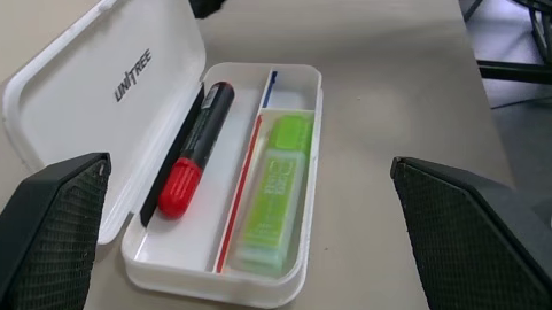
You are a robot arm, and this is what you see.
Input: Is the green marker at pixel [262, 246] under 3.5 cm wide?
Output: yes
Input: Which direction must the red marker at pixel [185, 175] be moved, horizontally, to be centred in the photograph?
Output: right
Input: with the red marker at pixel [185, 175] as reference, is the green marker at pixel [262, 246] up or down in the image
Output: down
